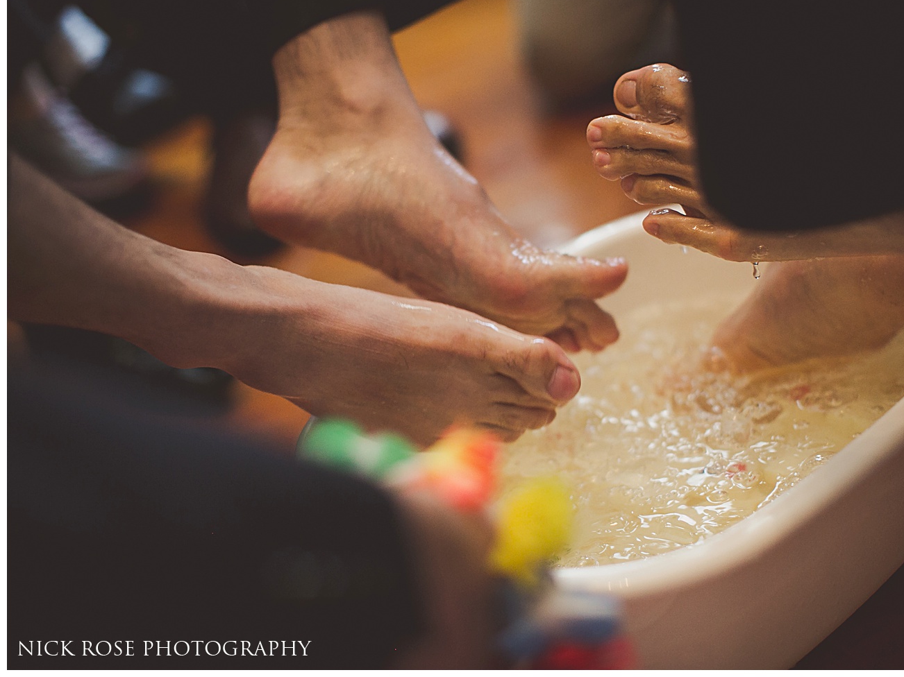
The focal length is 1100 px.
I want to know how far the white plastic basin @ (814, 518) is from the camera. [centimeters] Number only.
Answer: 56.0
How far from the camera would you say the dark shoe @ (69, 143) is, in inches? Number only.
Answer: 45.5
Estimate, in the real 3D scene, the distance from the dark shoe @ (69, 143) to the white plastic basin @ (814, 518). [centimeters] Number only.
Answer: 91.0
